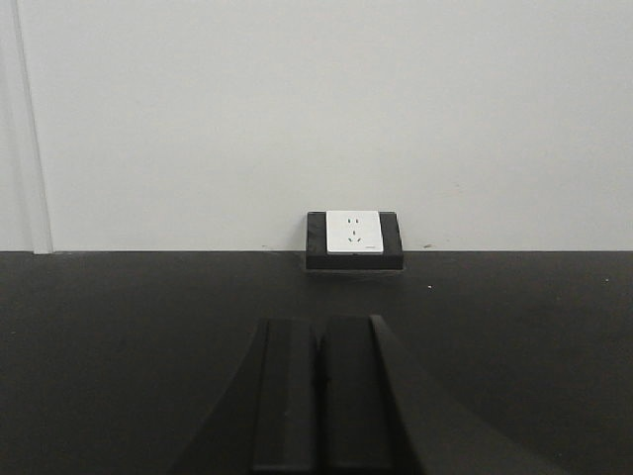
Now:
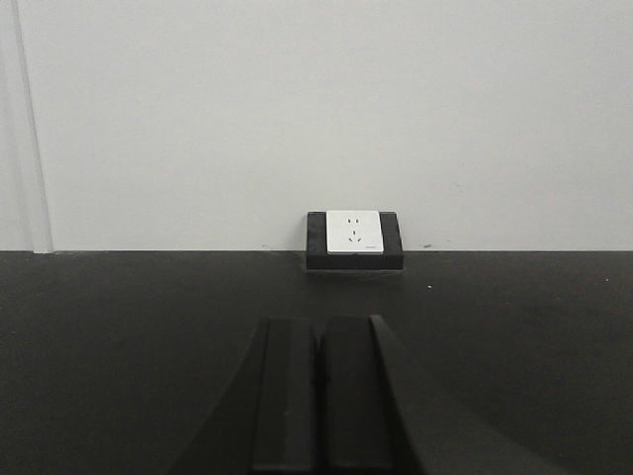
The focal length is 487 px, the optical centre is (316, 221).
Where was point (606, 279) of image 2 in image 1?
[606, 279]
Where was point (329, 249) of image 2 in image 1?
[329, 249]
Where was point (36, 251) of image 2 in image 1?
[36, 252]
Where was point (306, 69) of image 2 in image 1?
[305, 70]
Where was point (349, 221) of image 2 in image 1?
[349, 221]
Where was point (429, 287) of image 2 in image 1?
[429, 287]
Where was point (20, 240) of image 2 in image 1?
[20, 241]
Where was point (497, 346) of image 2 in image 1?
[497, 347]
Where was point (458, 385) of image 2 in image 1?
[457, 385]
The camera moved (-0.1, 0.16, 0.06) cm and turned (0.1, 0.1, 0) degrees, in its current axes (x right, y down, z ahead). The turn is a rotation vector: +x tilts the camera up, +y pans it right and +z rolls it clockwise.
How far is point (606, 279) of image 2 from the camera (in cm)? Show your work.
Match in image 1: (606, 279)
Lens distortion: small
Corrected for the turn = (606, 279) rotated by (-0.1, -0.1, 0) degrees = (605, 280)
Shift in x = 605 − 606 = -1 px, too small to triangulate
Depth ≈ 70.4 cm
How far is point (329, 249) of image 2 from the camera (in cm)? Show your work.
Match in image 1: (329, 249)
Lens distortion: small
Corrected for the turn = (329, 249) rotated by (-0.1, -0.1, 0) degrees = (328, 250)
Shift in x = 328 − 329 = -1 px, too small to triangulate
Depth ≈ 73.6 cm
